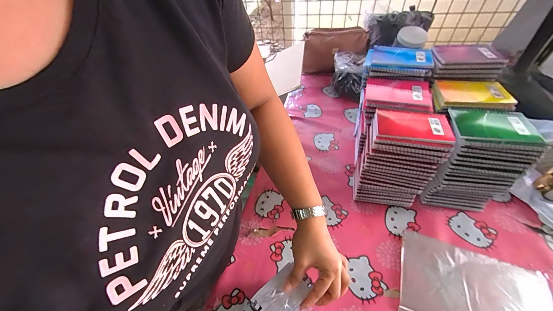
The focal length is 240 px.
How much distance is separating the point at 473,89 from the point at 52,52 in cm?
69.4

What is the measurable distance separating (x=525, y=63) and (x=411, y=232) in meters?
0.641

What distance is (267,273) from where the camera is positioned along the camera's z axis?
0.507m

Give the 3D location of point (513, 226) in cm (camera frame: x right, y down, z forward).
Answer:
(52.4, 15.8, 52.3)

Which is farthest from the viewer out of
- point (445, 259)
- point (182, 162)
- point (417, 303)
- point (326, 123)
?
point (326, 123)

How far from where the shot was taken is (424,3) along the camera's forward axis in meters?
0.889

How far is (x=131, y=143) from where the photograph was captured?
0.571 ft

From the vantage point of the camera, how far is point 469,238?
20.39 inches

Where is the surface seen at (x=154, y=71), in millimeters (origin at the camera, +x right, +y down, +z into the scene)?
(-93, -64, 181)

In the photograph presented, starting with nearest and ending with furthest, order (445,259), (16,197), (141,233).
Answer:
(16,197), (141,233), (445,259)

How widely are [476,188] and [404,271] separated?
23.6 centimetres

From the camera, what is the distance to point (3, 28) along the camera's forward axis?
122 mm

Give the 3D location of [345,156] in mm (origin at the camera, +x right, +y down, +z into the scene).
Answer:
(201, 4, 693)

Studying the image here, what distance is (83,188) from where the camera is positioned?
0.499 ft

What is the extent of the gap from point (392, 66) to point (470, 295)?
0.492 m

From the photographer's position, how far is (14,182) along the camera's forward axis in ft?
0.410

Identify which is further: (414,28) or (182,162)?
(414,28)

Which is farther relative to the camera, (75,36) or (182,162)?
(182,162)

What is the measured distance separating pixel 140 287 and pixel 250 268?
0.372 meters

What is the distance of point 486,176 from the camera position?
0.478 meters

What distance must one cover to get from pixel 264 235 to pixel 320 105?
0.510 m

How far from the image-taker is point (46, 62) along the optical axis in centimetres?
13.5

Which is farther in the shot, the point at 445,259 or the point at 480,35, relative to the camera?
the point at 480,35
